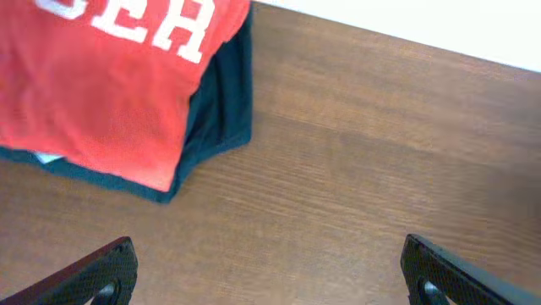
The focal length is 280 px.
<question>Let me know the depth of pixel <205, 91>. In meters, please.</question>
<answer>Around 0.287 m</answer>
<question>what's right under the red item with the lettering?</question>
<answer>a dark teal cloth</answer>
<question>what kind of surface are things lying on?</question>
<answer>a brown wood-grain surface</answer>
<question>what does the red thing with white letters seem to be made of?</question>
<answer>fabric</answer>
